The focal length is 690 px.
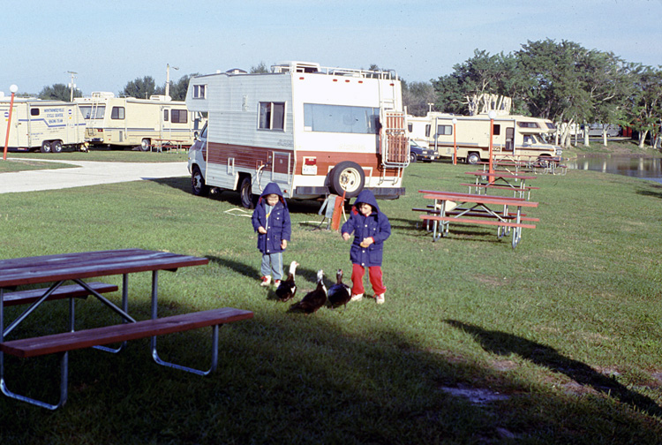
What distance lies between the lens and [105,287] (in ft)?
17.7

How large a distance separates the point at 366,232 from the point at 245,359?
2.40 metres

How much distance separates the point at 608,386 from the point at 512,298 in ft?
8.24

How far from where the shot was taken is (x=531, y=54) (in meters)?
75.8

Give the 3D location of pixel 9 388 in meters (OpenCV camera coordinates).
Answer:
(-2.01, 1.03, 4.30)

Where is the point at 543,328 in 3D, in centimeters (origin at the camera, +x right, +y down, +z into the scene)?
(198, 98, 643)

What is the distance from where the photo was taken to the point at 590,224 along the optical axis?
48.1 feet

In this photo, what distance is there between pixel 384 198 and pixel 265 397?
11.0 m

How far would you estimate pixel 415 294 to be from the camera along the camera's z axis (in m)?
7.50

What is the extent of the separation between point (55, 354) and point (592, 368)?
13.2 ft

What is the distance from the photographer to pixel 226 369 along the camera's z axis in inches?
188

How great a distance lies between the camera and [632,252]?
11.1 metres

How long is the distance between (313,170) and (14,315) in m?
8.79

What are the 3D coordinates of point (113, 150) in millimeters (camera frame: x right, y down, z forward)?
(-12003, -3968, 38000)

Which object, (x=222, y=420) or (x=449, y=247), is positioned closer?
(x=222, y=420)

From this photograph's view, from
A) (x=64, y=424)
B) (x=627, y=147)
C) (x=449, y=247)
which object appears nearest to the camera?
(x=64, y=424)

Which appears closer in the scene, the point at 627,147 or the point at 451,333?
the point at 451,333

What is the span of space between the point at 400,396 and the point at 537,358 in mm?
1615

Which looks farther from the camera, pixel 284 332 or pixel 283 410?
pixel 284 332

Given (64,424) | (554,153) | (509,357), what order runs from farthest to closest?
(554,153) → (509,357) → (64,424)

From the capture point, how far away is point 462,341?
19.4 feet

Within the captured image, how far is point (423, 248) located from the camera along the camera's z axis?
10.8m

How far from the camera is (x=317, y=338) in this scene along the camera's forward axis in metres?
5.68
